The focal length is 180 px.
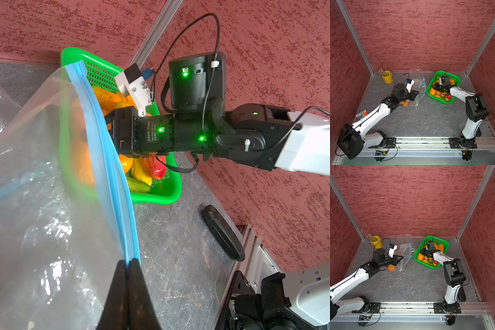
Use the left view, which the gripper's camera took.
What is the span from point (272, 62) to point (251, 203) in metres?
0.417

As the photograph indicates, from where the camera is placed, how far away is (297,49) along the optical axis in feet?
1.831

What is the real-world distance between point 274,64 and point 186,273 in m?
0.571

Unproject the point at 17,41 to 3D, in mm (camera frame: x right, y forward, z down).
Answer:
(-351, 382, -279)

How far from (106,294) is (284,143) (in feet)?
0.988

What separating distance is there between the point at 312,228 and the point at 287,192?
0.384ft

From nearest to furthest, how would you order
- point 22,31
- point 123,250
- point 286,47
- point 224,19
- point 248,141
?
point 123,250 < point 248,141 < point 22,31 < point 286,47 < point 224,19

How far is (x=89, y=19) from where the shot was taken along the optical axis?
471 mm

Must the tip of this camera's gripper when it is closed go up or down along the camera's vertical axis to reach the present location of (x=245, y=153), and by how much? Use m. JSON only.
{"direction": "up", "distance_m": 0.063}

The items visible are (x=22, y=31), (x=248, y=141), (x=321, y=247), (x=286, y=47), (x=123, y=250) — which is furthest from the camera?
(x=321, y=247)

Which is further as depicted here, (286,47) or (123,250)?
(286,47)

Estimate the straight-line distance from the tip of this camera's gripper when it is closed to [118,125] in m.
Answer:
0.215

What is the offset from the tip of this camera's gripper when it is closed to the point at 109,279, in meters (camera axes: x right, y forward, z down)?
(-0.065, 0.176, 0.112)

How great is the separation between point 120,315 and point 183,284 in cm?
40.9

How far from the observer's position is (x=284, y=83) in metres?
0.588

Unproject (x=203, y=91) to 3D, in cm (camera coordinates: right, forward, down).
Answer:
(4.5, 24.5, -8.6)

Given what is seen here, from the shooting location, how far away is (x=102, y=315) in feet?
0.199

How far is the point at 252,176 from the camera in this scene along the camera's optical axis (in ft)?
2.270

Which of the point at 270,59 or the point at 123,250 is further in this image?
the point at 270,59

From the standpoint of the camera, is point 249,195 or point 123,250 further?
point 249,195

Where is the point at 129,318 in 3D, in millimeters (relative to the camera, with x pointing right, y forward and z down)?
(-13, 66, 52)

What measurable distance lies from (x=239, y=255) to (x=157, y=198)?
34.9 centimetres

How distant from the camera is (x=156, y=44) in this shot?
722mm

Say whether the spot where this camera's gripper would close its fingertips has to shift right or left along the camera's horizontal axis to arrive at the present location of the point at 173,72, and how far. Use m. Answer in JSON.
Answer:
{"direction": "right", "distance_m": 0.028}

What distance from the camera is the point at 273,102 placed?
610 mm

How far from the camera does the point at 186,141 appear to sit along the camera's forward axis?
0.272m

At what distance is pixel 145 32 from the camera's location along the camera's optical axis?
676 millimetres
